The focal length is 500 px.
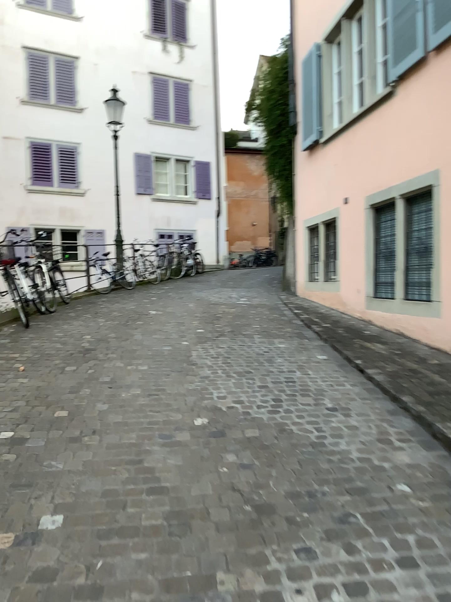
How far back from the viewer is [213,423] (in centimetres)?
312

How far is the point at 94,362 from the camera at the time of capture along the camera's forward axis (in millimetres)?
4352

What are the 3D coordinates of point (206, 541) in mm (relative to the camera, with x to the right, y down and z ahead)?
(-71, 980, 1992)

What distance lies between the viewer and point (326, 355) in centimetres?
477

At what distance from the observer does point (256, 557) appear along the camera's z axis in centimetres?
190

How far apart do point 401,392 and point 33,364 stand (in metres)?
2.99

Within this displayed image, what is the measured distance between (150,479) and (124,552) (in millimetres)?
529

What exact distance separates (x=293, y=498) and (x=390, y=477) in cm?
54

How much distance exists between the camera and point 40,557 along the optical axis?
1867mm

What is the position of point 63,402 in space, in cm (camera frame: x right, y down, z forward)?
(-110, 74, 342)

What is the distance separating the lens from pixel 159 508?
2.20 m

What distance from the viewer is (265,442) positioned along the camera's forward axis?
2.87m

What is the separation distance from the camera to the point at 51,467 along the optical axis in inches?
99.6

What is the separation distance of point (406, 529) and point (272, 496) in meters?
0.59

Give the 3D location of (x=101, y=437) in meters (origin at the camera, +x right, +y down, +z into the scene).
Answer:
(-0.71, 0.82, 2.88)

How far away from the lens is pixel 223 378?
4.00 m

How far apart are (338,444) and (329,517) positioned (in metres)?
0.73
